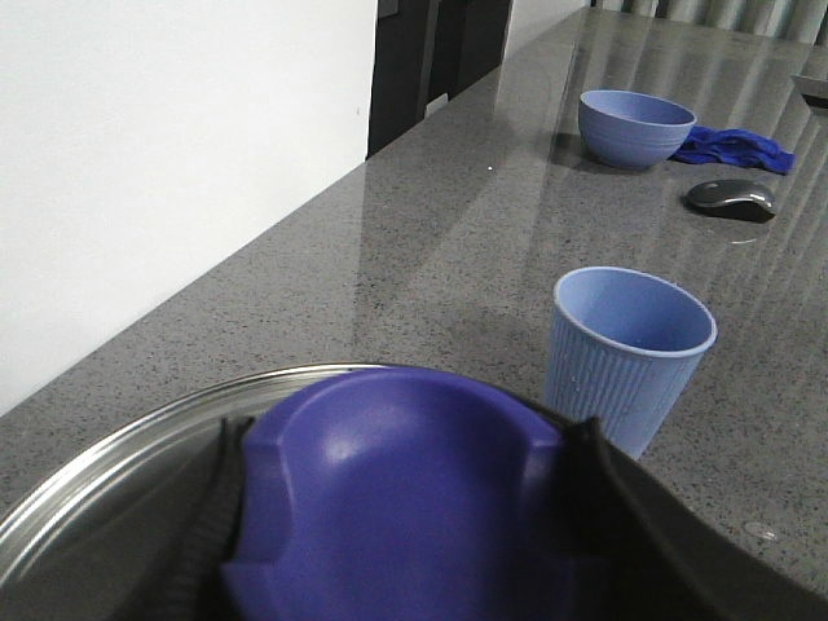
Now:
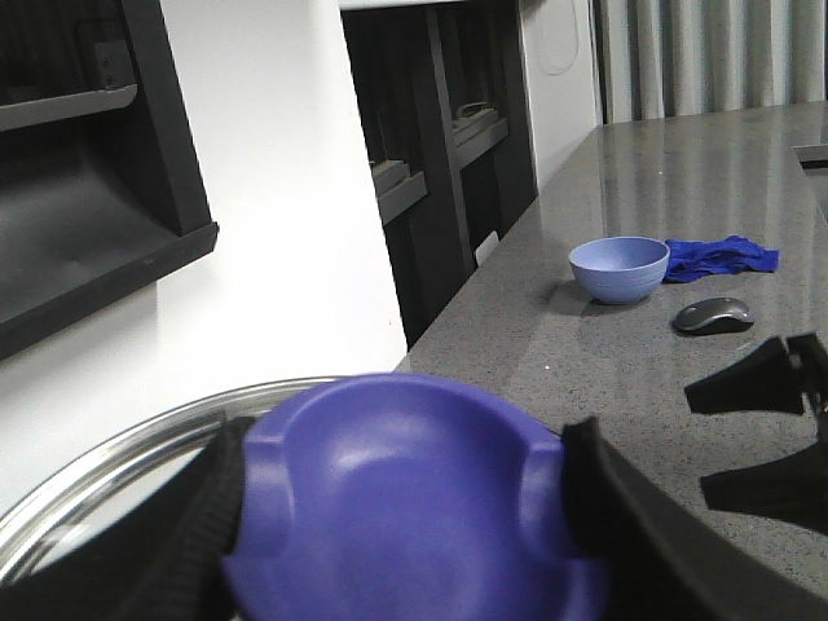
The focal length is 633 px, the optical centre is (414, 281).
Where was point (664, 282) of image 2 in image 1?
[671, 157]
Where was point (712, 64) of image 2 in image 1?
out of view
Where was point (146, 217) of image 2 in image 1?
out of view
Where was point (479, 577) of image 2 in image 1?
moved
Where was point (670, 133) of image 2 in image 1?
[659, 31]
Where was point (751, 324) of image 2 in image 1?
[772, 215]
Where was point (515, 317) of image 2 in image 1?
[499, 154]
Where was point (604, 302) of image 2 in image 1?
[604, 160]
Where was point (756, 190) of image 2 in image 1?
[755, 100]
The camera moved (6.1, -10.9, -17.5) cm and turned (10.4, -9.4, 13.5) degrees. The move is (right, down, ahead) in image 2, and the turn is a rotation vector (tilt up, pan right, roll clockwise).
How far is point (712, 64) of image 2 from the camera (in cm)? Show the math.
Match in image 1: out of view, so can't triangulate
Depth ≈ 226.1 cm
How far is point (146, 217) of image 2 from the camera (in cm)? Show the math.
Match in image 1: out of view, so can't triangulate
Depth ≈ 45.5 cm
